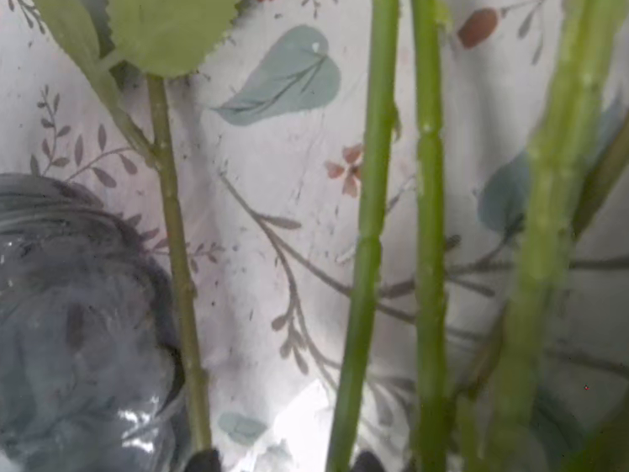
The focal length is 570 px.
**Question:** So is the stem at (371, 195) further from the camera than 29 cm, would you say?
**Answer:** Nope.

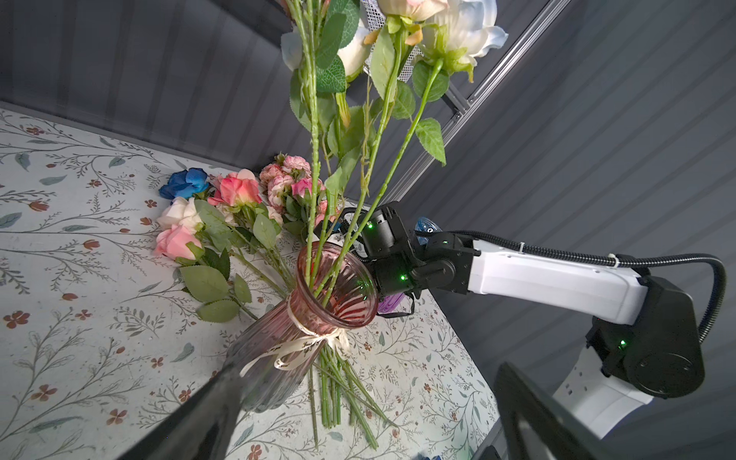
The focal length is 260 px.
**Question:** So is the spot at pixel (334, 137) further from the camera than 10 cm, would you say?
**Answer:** Yep.

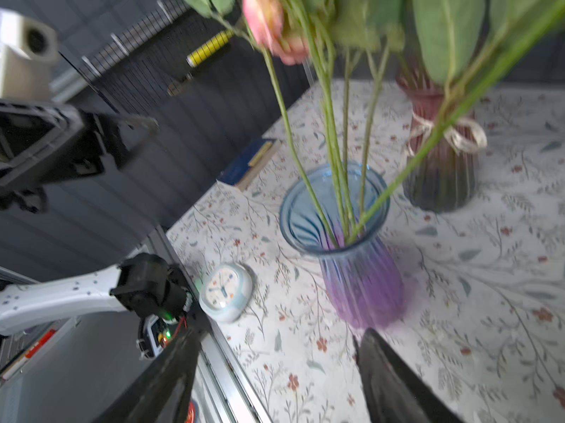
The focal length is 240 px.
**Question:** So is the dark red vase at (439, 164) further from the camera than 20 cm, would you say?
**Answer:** Yep.

